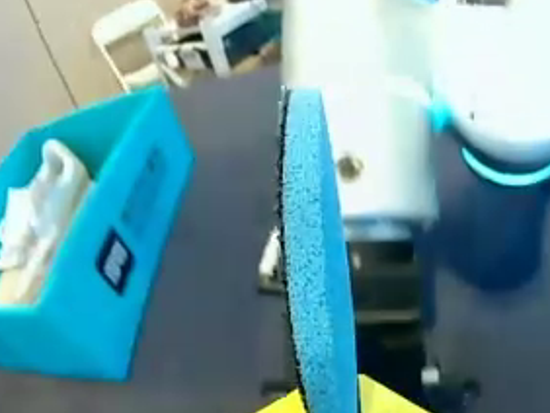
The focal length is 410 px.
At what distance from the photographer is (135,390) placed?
0.379 meters

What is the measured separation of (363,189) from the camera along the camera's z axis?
0.212 metres

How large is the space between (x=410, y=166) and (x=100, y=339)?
0.328m

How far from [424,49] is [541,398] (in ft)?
0.936

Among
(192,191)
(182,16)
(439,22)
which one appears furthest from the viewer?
(182,16)

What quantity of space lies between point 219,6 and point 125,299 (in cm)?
138.7

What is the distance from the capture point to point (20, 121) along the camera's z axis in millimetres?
1830

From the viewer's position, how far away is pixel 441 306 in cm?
35.2

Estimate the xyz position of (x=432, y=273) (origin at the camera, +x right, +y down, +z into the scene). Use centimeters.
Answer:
(15.3, 6.6, 38.0)

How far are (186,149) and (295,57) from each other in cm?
40.4

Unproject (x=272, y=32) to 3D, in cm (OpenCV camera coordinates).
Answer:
(-3.3, -75.0, 167.4)

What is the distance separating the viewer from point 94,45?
6.929 ft

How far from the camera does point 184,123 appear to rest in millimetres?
754

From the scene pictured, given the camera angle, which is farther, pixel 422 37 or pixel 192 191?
pixel 192 191

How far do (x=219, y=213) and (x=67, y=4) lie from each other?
6.774 ft

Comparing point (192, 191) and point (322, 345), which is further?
point (192, 191)

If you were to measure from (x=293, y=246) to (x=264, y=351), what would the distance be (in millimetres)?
331

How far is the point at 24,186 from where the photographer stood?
622mm

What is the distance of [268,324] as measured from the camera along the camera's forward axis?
395 millimetres

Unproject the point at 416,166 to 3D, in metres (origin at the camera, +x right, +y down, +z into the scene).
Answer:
(0.078, -0.023, 0.219)

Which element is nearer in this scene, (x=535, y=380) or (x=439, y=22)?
(x=439, y=22)

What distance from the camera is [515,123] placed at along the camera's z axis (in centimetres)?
20.4

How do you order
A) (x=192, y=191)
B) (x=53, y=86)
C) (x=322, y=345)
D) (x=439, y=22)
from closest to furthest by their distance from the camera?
(x=322, y=345) → (x=439, y=22) → (x=192, y=191) → (x=53, y=86)
